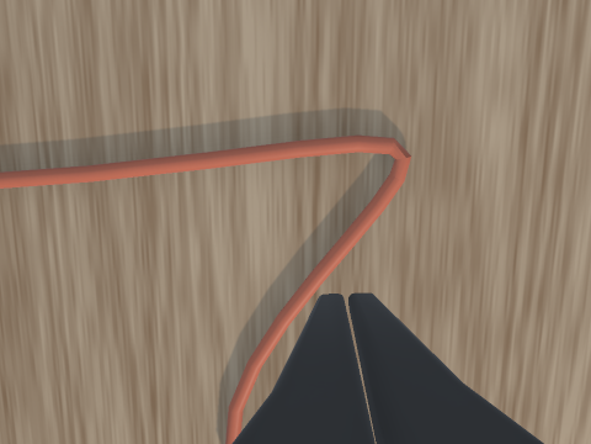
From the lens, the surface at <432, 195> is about 17 cm away.
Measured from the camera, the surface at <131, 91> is 17 cm away.
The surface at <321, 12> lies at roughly 16 cm from the camera.
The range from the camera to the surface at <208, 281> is 18 cm.
